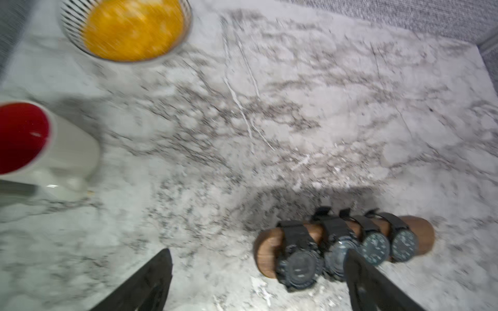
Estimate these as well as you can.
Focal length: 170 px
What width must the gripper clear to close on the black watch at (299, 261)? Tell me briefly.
Looks like 4.4 cm.
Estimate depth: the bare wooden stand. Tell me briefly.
Maybe 19.3 cm.
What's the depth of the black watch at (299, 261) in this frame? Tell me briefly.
17.8 cm, roughly.
